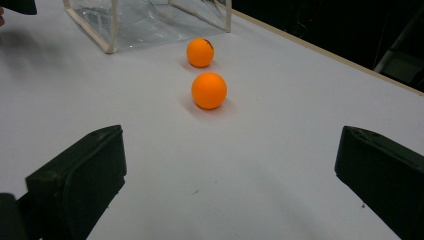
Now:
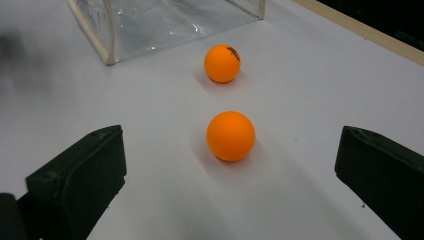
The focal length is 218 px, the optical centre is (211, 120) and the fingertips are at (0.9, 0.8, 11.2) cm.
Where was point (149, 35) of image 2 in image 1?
[140, 36]
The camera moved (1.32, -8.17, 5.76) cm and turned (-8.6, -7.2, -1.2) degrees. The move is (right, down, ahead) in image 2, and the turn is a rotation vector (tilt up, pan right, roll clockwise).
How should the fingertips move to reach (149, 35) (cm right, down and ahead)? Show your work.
Match in image 1: (140, 36)
Lens distortion: small
Without the rotation = (140, 36) rotated by (8.6, 7.2, 1.2) degrees = (167, -2)
Shift in y = -2 − 35 = -37 px
Pixels from centre = -2 − 120 = -122 px
Depth = (focal length × move down − pixels from centre × move ahead) ÷ shift = (218 × (-8.17) − (-122) × 5.76) ÷ (-37) = (-1781.06 − (-702.72)) ÷ (-37) = -1078.34 ÷ (-37) = 29.1 cm
Right of the camera = (x − centre x) × depth ÷ focal length = (149 − 211) × 29.1 ÷ 218 = -8.3 cm
Down from the camera = (y − centre y) × depth ÷ focal length = (35 − 120) × 29.1 ÷ 218 = -11.3 cm
Offset = (right, down, depth) − fingertips = (-8.3, -11.3, 29.1) − (0.9, 0.8, 11.2) = (-9.2, -12.1, 17.9) cm
If I closed now, would that point be between the fingertips? no
